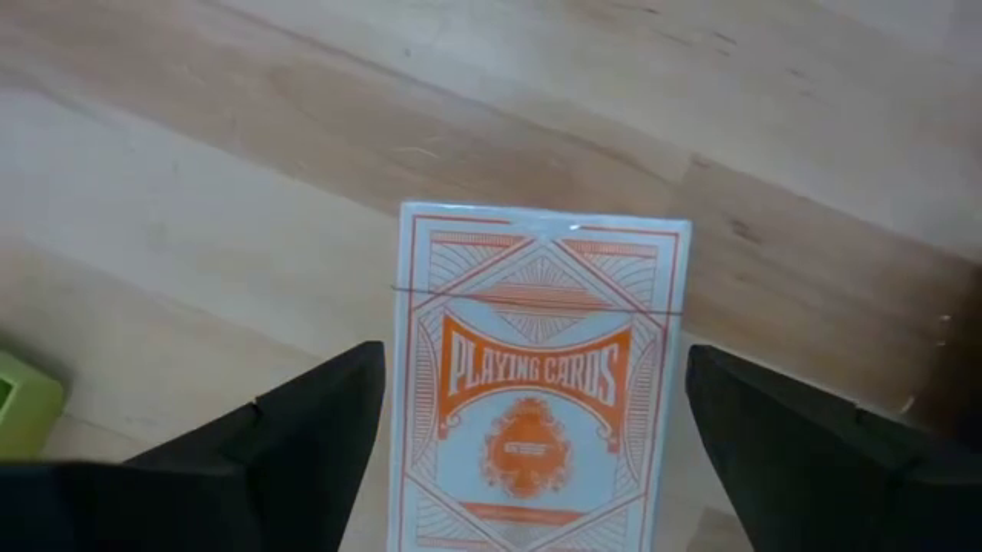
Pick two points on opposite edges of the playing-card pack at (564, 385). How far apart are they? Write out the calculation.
True size ≈ 6.3 cm
Edges: (394, 376), (671, 392)
Apparent size = √((671 − 394)² + (392 − 376)²) = 277 px
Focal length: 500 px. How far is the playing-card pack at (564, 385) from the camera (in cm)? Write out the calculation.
Distance = focal length × true size / apparent size = 500 × 6.3 / 277 = 11.4 cm
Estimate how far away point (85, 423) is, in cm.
14.4
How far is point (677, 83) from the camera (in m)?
0.126
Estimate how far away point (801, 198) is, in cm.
12.9
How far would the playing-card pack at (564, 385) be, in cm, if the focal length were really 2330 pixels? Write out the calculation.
Distance = focal length × true size / apparent size = 2330 × 6.3 / 277 = 53.0 cm
